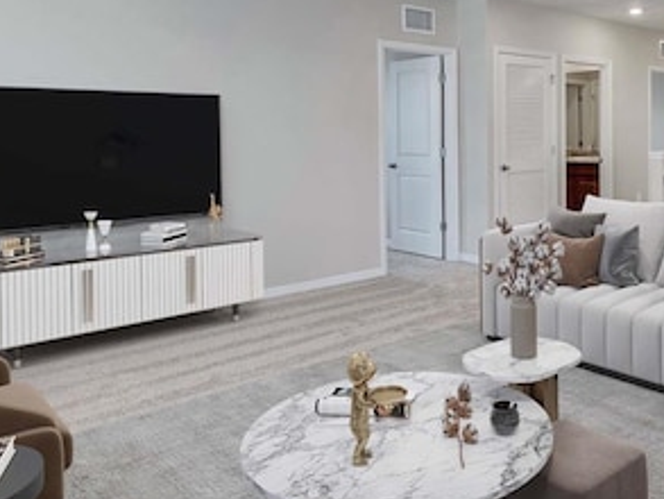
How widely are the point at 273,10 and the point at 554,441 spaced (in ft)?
14.5

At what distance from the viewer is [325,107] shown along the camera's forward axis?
19.3ft

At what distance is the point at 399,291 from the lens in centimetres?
576

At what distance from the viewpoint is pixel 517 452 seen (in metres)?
1.96

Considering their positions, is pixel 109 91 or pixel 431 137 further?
pixel 431 137

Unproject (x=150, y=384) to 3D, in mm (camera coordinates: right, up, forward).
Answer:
(-920, -713, 4008)

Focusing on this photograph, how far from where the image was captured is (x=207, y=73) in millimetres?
5329

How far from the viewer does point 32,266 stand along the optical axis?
4425 millimetres

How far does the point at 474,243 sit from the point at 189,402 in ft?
12.5

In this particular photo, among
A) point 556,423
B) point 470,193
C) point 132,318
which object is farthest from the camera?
point 470,193

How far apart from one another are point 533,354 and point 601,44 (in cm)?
592

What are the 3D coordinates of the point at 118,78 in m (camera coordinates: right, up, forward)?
(-1.40, 1.18, 5.03)

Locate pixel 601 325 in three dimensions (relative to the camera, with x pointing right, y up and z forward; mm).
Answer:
(1434, -413, 3443)

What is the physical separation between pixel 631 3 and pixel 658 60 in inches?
74.3

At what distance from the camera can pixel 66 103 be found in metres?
4.84

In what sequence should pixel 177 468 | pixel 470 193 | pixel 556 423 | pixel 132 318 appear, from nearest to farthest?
pixel 556 423, pixel 177 468, pixel 132 318, pixel 470 193

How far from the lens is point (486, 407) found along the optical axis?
2.31 m

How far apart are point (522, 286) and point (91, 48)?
3647mm

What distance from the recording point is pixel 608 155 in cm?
742

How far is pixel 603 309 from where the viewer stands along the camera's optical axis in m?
3.44

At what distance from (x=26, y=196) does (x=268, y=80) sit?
188 centimetres

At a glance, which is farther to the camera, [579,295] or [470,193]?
[470,193]

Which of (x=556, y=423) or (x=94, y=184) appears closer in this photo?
(x=556, y=423)
